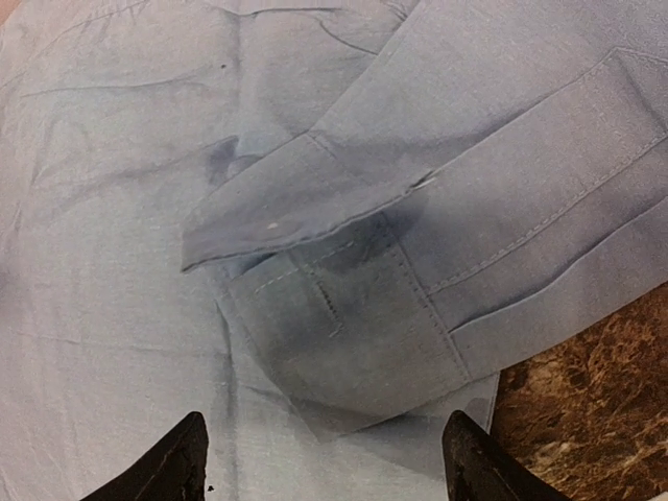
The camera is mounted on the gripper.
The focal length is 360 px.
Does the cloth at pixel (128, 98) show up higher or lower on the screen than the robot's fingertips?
higher
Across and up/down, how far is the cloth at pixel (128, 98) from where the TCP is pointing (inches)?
3.9 inches left / 3.6 inches up
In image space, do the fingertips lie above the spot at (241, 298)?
nope
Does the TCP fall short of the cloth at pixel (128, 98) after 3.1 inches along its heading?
yep
